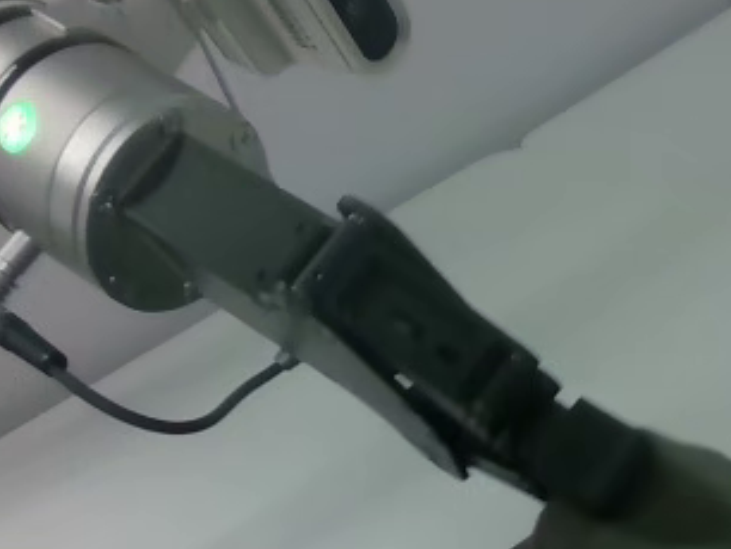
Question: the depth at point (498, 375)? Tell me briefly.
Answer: From where the picture was taken, point (498, 375) is about 37.8 cm away.

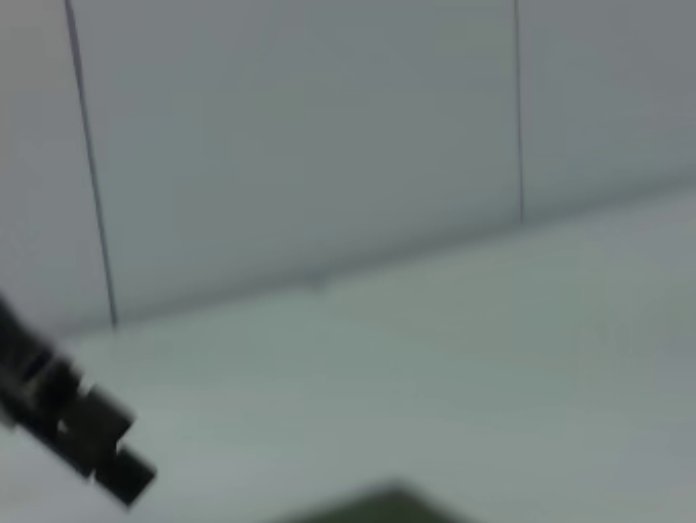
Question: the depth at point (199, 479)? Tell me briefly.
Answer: From where the picture was taken, point (199, 479) is about 64.2 cm away.

